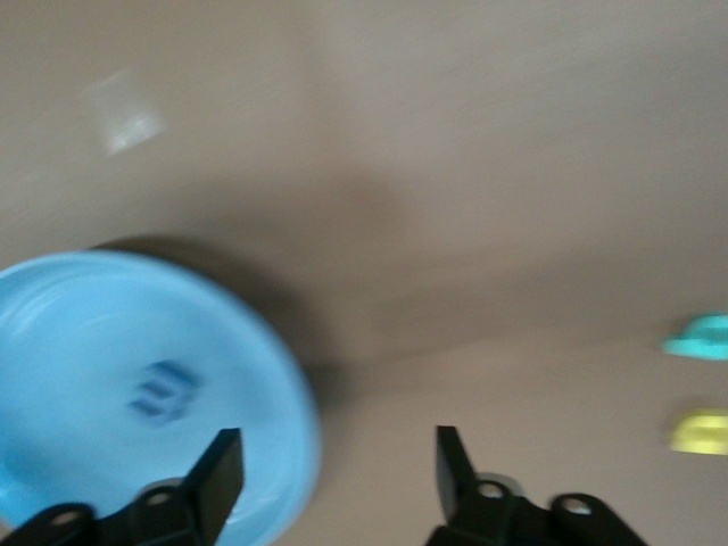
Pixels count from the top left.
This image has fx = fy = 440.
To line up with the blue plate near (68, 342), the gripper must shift left.
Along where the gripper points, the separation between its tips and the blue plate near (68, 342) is 0.08 meters.
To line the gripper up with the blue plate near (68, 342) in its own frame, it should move 0.15 meters to the left and 0.02 meters up.
